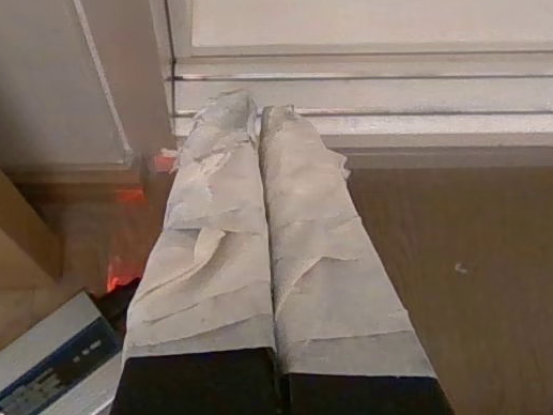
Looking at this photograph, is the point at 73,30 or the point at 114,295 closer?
the point at 73,30

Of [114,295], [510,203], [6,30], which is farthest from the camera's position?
[510,203]

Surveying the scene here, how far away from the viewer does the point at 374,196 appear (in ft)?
2.38

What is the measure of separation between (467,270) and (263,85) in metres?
0.27

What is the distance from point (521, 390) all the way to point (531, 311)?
7.5 centimetres

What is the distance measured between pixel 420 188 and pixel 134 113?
0.31m

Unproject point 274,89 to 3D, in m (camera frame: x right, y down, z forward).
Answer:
(-0.003, -0.114, 0.666)

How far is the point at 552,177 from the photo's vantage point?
0.76 meters

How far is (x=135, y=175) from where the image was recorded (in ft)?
2.27

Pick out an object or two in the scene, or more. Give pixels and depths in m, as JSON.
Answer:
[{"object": "grey power brick", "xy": [12, 409], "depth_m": 0.558}, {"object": "ribbed metal floor track", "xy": [513, 96], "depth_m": 0.708}]

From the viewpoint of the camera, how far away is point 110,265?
26.06 inches

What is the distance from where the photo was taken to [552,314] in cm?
70.3

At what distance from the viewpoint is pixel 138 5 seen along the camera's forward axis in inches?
17.98

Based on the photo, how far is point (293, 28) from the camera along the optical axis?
2.286ft

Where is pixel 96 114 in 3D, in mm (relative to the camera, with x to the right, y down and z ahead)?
(-156, -80, 587)

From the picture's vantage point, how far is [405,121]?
70.2 centimetres

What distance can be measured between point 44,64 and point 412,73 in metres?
0.36

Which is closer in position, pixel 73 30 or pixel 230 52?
pixel 73 30
